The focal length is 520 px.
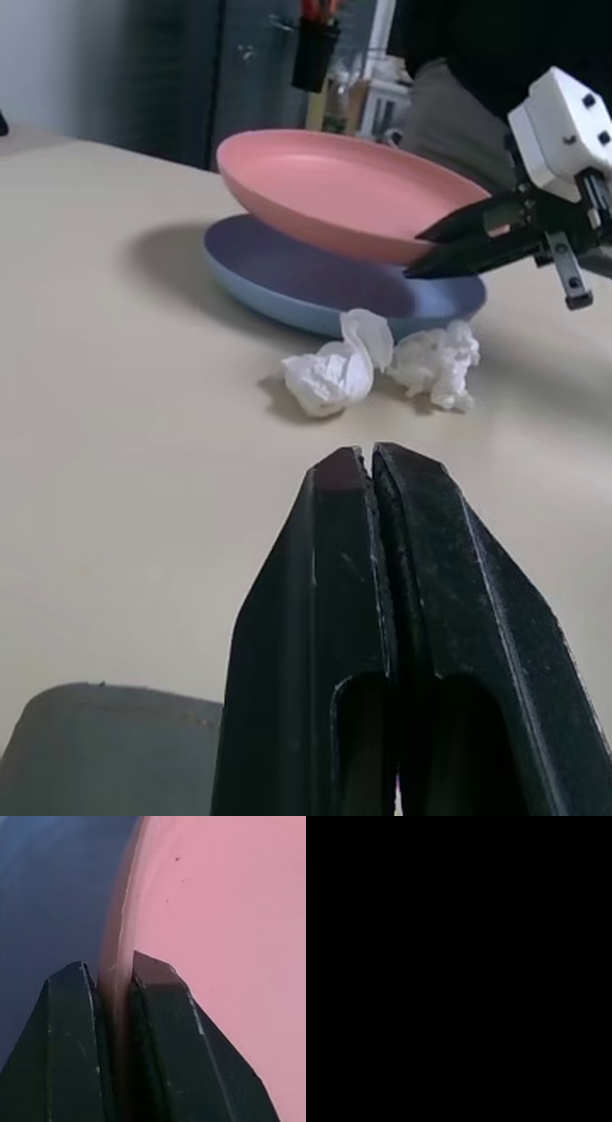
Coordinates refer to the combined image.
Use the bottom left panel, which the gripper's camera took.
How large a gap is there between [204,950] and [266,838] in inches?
2.05

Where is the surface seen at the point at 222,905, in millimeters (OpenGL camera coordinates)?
(18, 17, -146)

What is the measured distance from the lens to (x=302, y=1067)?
0.153 metres

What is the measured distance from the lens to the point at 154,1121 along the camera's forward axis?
0.065 m

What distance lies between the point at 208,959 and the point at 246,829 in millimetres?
48

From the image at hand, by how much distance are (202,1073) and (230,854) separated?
9.8 cm

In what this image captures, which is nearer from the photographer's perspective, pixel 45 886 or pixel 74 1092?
pixel 74 1092

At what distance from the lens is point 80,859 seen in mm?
166

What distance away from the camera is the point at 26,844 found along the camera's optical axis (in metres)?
0.146

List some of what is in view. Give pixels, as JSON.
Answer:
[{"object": "blue plate", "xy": [16, 959]}]

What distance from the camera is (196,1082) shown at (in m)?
0.067

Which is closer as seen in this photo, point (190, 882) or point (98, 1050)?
point (98, 1050)

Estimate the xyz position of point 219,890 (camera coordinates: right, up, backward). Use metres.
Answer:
(0.018, 0.022, -0.147)

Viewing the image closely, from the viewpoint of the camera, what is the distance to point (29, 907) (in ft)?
0.482

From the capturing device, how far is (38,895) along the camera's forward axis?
15.0 centimetres

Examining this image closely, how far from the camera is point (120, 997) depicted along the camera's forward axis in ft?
0.265

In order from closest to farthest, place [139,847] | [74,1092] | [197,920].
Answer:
[74,1092]
[139,847]
[197,920]

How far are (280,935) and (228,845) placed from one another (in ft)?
0.102
